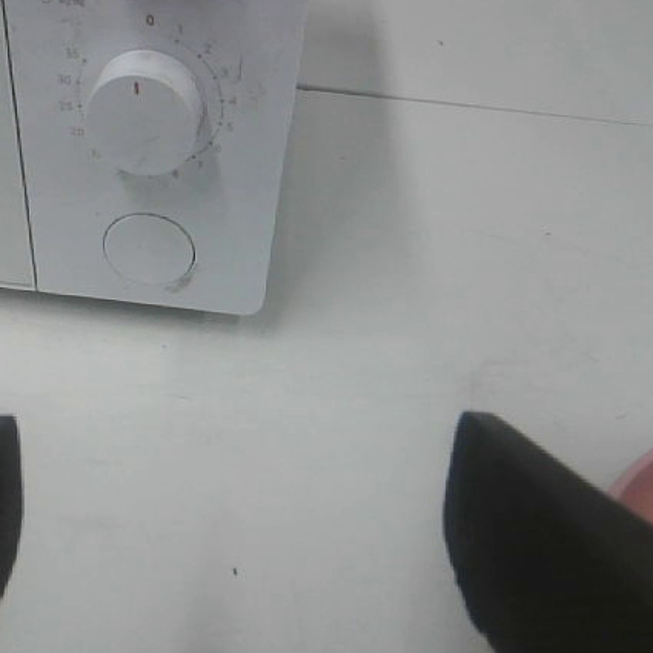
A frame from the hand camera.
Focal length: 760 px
Compute the lateral displacement of the round door button from the center of the fingertips.
Answer: Left by 2.9 cm.
In the direction the gripper is pointing, how far off is the round door button?
Answer: 18.0 cm.
